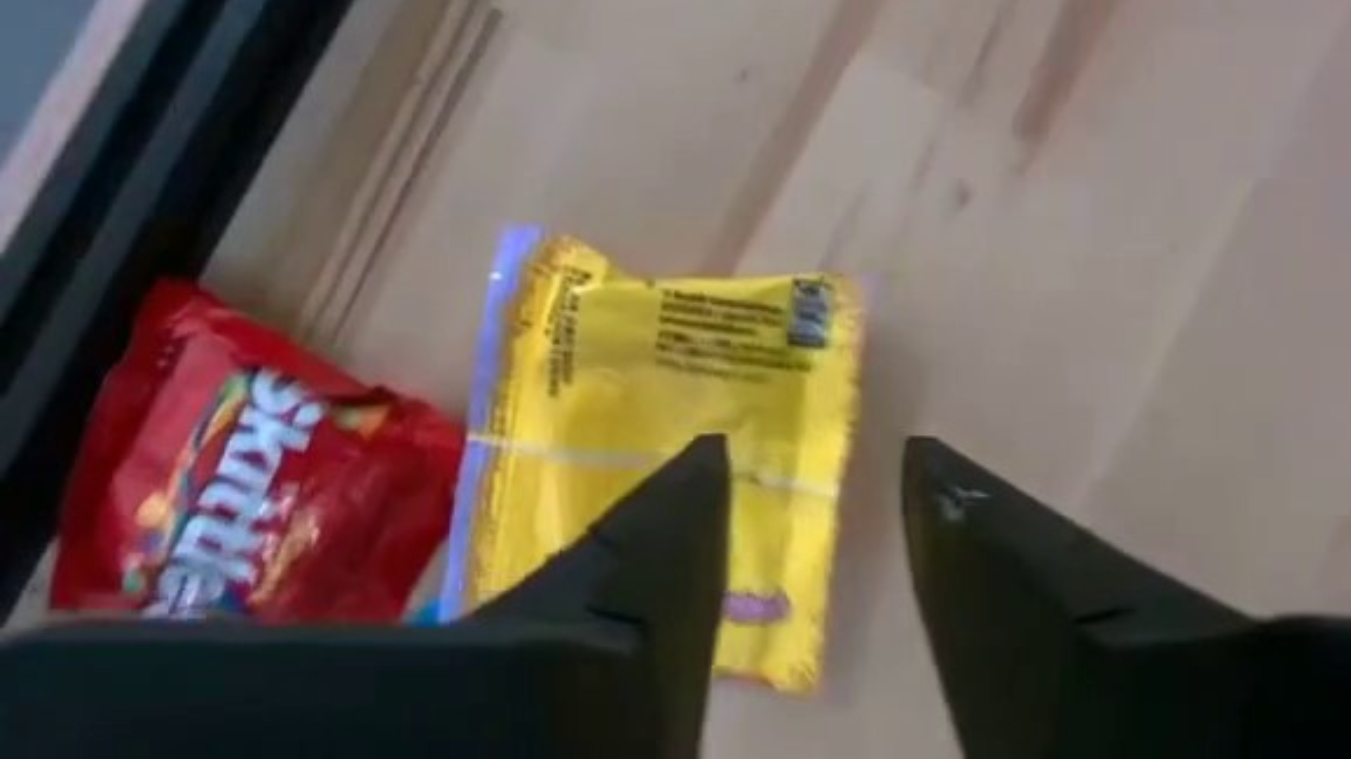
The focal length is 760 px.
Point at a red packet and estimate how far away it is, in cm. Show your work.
Pixel: (237, 490)
Opposite edges: (85, 427), (412, 591)
Span in pixels = sqrt((412 - 85)^2 + (591 - 427)^2) = 366 px
Actual span ≈ 6.8 cm
Depth = focal length * actual span / span in pixels = 760 * 6.8 / 366 = 14.1 cm
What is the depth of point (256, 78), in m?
0.145
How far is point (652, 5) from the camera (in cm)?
15.6
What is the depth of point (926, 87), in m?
0.157
